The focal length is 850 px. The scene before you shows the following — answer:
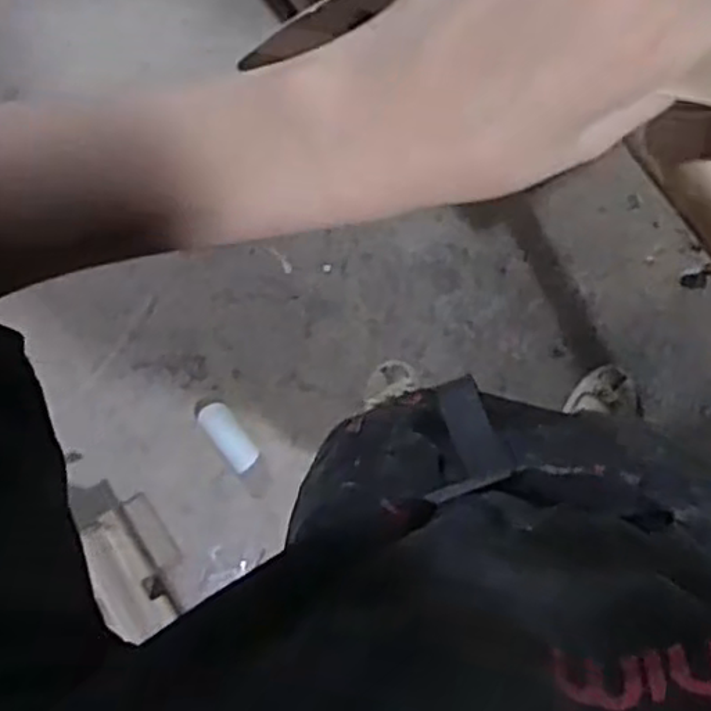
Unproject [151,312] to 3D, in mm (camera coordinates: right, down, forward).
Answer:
(-346, -76, 1461)

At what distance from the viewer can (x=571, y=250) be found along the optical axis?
136.1cm

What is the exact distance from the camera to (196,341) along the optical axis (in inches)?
58.52

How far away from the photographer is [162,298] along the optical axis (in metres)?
1.46

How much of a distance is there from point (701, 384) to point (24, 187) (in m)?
1.32

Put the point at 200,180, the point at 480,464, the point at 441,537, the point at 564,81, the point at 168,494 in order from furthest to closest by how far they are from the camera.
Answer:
1. the point at 168,494
2. the point at 480,464
3. the point at 441,537
4. the point at 200,180
5. the point at 564,81

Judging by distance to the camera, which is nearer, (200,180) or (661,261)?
(200,180)

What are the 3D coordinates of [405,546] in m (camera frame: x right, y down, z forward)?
(0.021, 0.076, 0.352)

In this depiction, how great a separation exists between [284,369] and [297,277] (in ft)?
0.51

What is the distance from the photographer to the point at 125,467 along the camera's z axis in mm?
1510

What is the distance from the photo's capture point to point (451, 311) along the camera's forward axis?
1387 mm

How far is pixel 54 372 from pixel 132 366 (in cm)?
12.5

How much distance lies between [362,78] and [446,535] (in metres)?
0.22

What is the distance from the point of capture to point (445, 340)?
138.8 cm

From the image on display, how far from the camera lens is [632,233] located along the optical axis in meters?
1.34

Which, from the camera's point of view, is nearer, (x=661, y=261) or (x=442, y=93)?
(x=442, y=93)

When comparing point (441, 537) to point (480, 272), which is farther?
point (480, 272)

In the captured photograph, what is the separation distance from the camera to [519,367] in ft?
4.52

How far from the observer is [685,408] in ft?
4.50

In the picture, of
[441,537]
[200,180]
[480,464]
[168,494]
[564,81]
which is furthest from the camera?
[168,494]

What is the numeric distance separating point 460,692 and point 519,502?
0.587 feet

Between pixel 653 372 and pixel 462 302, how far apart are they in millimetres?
326

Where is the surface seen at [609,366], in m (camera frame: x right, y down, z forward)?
(0.404, 0.015, 1.351)
